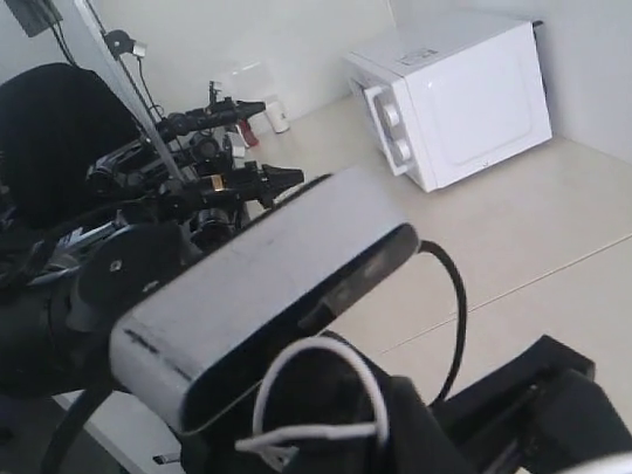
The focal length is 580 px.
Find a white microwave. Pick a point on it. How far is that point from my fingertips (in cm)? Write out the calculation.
Where the fingertips would meet: pixel (380, 419), depth ≈ 12.0 cm
White microwave: pixel (451, 100), depth ≈ 112.0 cm
Forward = object depth - fingertip depth = 112.0 - 12.0 = 100.0 cm
Right of the fingertips ≈ 15.1 cm
Down from the fingertips ≈ -34.0 cm
Total distance = sqrt(forward^2 + right^2 + down^2) = sqrt(100.0^2 + 15.1^2 + (-34.0)^2) = 106.7 cm
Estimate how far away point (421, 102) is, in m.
1.11
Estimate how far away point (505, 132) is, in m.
1.18
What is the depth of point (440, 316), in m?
0.87
